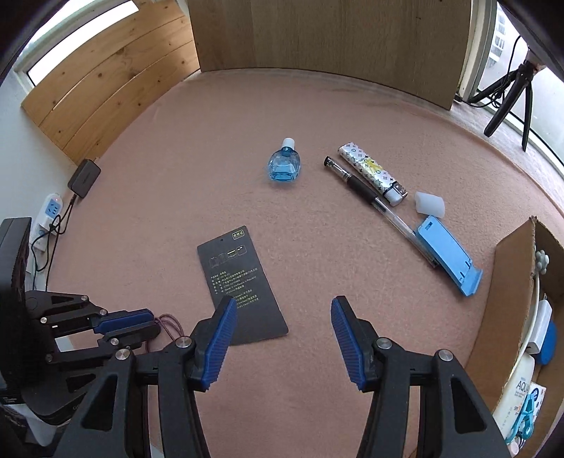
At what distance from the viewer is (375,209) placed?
0.182 meters

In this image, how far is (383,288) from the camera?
0.509 ft

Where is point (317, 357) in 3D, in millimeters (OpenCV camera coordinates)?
(25, 83, 143)

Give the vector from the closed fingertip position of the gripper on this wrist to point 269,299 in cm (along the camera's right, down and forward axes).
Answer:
(-1.2, 0.6, 3.5)

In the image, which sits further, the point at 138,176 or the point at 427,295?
the point at 138,176

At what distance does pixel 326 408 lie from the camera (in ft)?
0.412

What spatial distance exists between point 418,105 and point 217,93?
1.134 ft

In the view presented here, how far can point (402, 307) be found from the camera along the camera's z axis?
14.7 cm

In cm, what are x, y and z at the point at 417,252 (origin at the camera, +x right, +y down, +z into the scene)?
(11.5, 0.6, 16.1)

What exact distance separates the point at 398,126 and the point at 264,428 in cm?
35.2

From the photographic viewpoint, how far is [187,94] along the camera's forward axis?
13.22 inches

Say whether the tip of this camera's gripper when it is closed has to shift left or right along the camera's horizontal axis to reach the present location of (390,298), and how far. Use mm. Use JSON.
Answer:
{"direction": "right", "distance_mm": 82}

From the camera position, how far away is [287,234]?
18.4 cm

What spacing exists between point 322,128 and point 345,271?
0.174 m

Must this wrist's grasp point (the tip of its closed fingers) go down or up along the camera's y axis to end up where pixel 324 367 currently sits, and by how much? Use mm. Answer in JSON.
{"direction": "down", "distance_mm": 54}

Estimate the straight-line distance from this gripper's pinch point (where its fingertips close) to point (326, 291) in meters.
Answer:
0.045

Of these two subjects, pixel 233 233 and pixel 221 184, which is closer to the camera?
pixel 233 233

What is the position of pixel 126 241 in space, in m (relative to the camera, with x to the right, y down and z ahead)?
(-0.186, -0.004, 0.210)

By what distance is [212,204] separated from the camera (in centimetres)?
20.8

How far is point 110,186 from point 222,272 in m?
0.271

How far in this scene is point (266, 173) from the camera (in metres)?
0.213

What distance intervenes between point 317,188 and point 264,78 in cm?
28.4

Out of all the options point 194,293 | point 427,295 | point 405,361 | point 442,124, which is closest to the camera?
point 405,361

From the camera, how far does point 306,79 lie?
0.291 m

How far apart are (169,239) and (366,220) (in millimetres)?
190

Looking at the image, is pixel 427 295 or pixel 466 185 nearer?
pixel 427 295

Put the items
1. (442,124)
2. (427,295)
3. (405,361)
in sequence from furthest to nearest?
(442,124) → (427,295) → (405,361)
